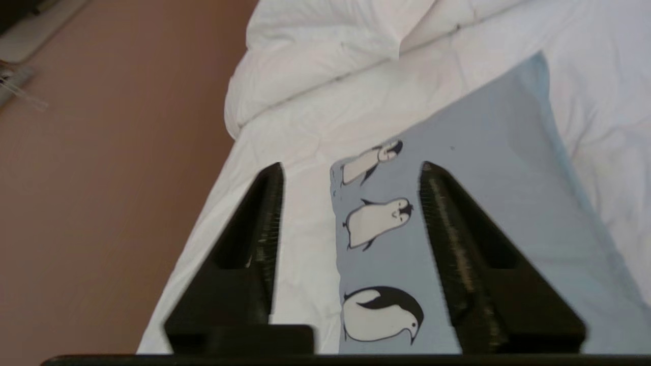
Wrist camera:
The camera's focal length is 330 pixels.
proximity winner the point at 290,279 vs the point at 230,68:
point at 290,279
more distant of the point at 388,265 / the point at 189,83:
point at 189,83
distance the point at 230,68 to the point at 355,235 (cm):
199.8
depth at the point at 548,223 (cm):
31.8
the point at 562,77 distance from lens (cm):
56.5
